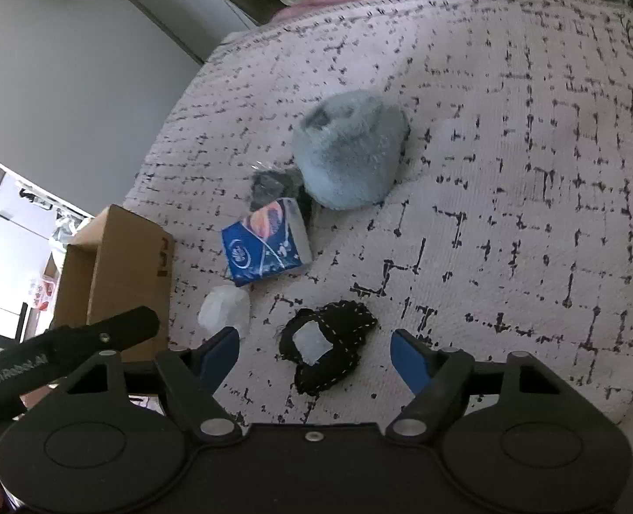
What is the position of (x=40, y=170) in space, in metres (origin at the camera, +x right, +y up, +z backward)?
(-1.112, 0.349, -0.930)

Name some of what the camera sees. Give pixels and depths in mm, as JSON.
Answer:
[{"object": "bedspread", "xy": [502, 163], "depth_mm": 192}, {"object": "black stitched pouch", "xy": [327, 351], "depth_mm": 195}]

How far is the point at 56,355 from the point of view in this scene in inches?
3.92

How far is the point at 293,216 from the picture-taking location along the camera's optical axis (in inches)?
9.42

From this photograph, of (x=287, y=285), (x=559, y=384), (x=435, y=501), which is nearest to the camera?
(x=435, y=501)

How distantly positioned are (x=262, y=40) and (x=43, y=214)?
2.37 m

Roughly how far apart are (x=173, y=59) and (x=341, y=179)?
61.83 inches

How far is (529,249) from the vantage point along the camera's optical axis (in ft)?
0.55

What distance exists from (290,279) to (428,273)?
0.11 metres

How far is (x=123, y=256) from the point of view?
0.979 feet

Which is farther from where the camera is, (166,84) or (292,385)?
(166,84)

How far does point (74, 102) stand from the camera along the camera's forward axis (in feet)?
3.16

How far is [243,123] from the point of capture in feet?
1.25

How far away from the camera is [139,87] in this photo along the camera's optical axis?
1190mm

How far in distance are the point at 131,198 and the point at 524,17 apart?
59.8 centimetres

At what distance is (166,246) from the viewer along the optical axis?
35.6 cm

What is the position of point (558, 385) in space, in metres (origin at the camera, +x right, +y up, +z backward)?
(0.062, -0.033, -0.062)

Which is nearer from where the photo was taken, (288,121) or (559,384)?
(559,384)
